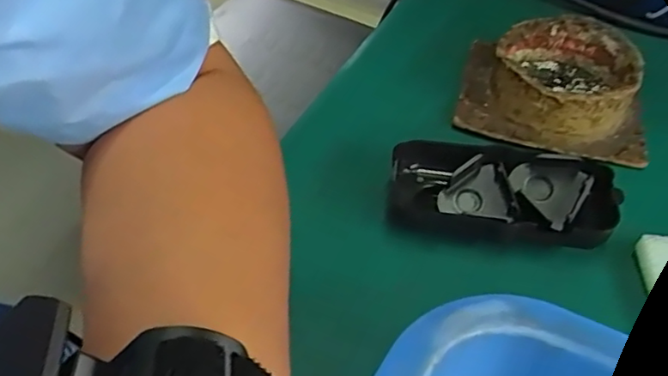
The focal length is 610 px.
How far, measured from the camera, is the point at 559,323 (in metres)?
0.230

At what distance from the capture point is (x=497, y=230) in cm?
30.0

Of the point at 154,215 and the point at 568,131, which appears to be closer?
the point at 154,215

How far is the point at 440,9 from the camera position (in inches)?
19.23

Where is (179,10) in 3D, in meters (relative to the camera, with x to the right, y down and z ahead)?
(-0.066, -0.076, 0.264)

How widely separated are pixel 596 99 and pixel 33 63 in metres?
0.278

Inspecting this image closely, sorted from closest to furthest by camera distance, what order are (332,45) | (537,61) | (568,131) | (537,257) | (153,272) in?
(153,272) → (537,257) → (568,131) → (537,61) → (332,45)

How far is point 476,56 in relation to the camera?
420mm

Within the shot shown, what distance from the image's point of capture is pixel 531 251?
0.304m

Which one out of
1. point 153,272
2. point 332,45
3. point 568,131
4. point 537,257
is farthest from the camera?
point 332,45

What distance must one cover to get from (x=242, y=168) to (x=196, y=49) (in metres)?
0.058

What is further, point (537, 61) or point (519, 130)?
point (537, 61)

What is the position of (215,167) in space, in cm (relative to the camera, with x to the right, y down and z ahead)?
(-5.2, -0.9, 27.1)

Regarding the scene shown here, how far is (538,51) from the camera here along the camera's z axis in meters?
0.409

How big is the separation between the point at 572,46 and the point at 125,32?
0.964ft

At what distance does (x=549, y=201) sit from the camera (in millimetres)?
314

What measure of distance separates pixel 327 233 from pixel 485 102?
12.8 cm

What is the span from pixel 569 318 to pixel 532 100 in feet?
0.520

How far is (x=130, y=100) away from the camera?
0.849ft

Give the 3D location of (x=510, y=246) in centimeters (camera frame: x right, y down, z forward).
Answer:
(8.7, 2.9, 30.3)

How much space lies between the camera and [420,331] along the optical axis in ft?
0.737

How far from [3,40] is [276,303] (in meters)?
0.147

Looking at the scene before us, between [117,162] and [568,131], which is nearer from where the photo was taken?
[117,162]
